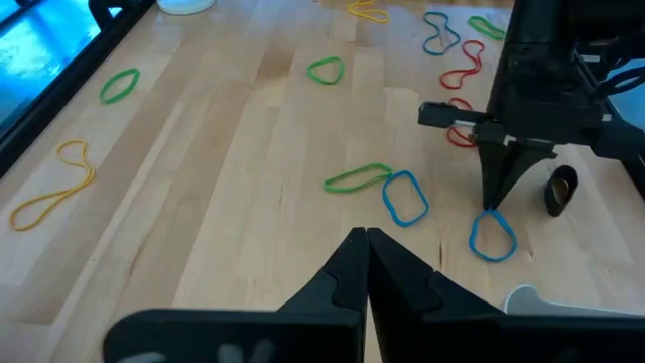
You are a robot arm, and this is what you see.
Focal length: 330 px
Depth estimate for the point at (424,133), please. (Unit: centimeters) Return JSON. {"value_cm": 40.8}
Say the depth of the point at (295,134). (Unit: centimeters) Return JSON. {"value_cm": 40.5}
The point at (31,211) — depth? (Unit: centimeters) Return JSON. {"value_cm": 33.4}
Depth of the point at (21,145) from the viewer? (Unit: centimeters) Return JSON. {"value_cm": 37.9}
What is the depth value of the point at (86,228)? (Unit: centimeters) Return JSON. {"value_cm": 32.3}
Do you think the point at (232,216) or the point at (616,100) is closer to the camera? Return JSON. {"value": "point at (232,216)"}
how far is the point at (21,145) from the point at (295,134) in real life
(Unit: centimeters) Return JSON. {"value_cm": 32.1}
